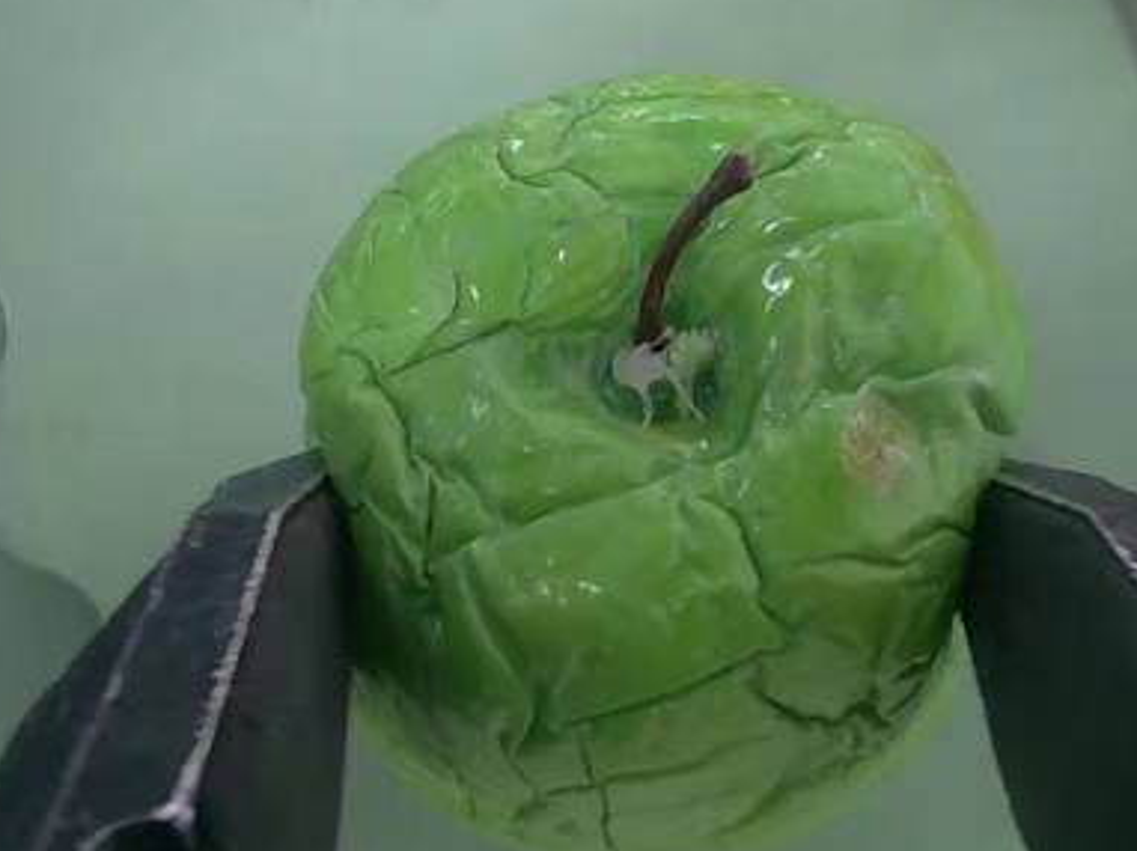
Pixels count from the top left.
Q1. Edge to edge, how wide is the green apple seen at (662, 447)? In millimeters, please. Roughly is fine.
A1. about 52 mm

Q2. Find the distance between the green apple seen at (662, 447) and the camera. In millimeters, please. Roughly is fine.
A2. about 83 mm

